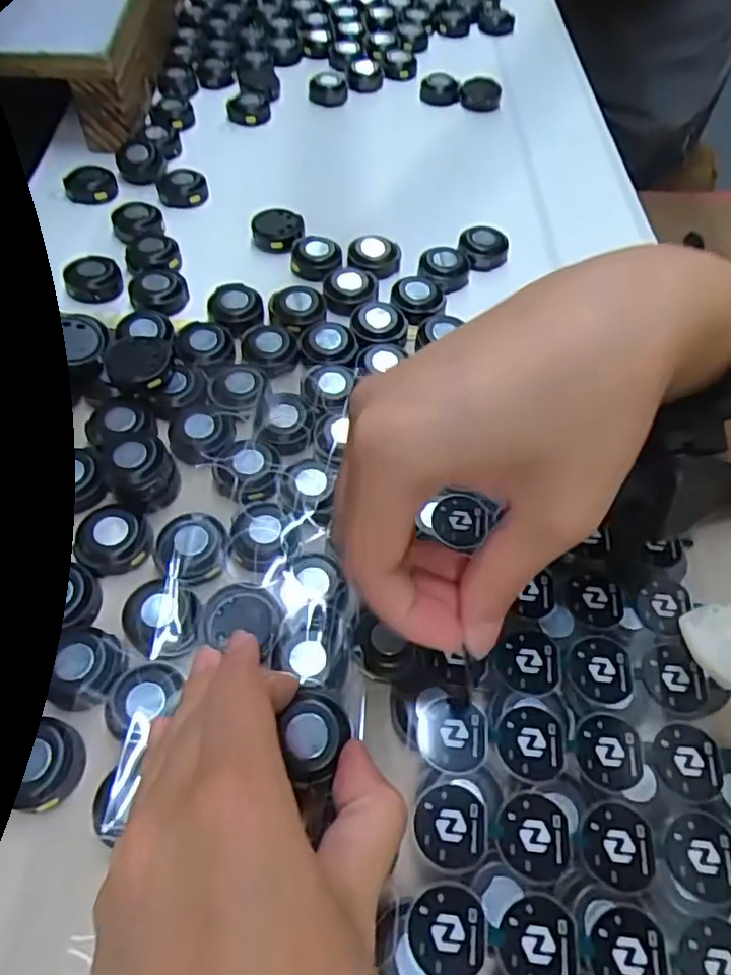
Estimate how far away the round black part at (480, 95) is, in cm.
47.6
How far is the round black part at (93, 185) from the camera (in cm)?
39.6
